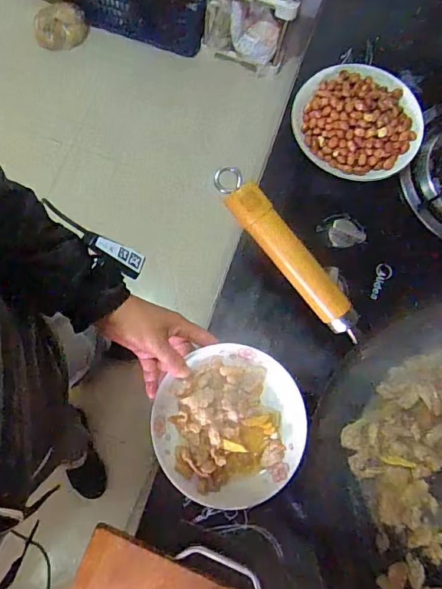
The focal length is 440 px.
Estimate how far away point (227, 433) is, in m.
0.496
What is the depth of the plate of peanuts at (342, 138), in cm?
60.3
